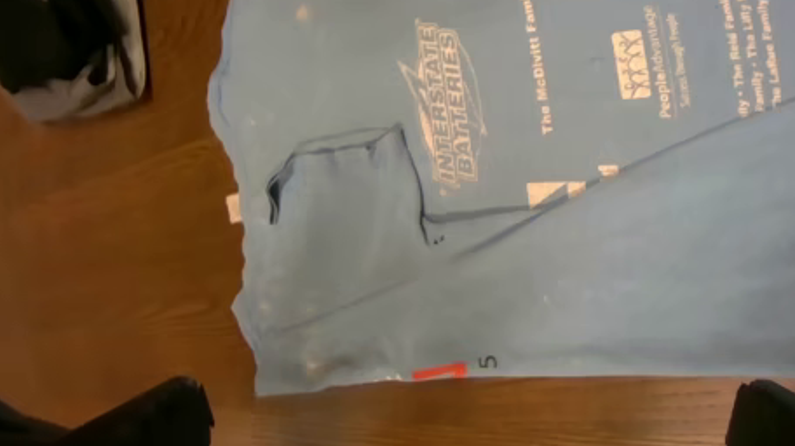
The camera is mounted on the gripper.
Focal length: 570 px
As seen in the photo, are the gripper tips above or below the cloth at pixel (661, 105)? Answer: Below.
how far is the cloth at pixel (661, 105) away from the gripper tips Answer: About 27.4 cm.
